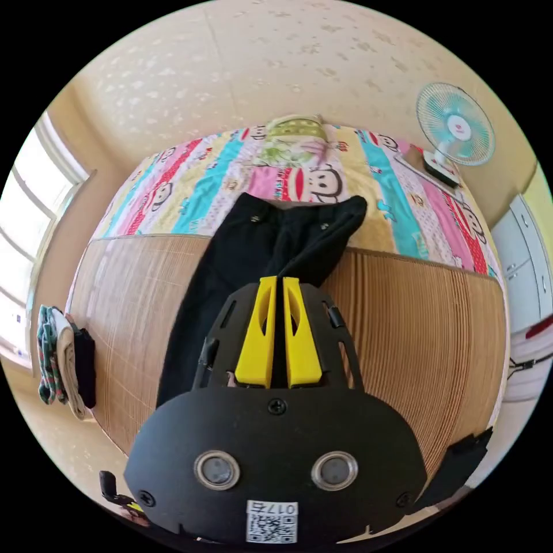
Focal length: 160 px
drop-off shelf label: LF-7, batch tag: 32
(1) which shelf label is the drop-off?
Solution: LF-7
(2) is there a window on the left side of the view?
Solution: yes
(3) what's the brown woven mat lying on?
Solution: the bed
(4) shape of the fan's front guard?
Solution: round
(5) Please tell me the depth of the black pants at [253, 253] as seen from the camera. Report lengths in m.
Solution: 0.416
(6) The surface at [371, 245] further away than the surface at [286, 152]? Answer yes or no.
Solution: No
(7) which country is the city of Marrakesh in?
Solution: Morocco
